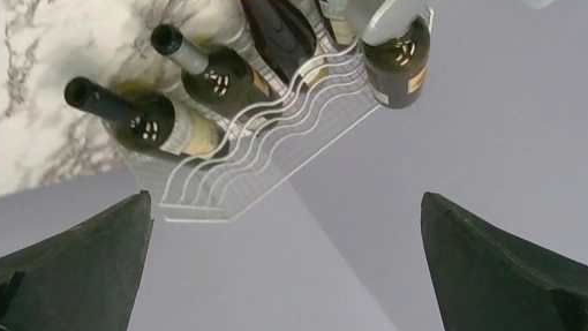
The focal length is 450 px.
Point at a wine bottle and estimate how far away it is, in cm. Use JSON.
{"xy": [394, 62], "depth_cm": 48.0}
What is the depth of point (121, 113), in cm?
45.1
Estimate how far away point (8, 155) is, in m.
0.48
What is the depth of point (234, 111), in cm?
55.3
